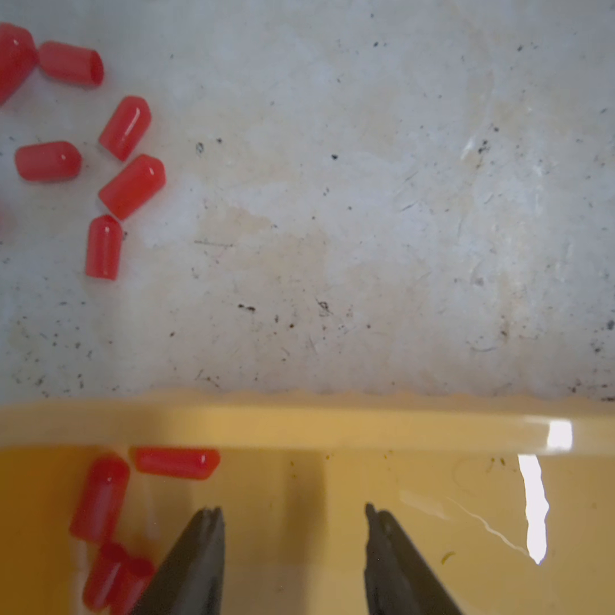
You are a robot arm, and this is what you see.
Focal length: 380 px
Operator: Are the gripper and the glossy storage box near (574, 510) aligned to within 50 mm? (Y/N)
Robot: N
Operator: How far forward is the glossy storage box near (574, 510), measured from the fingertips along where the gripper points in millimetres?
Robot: 11 mm
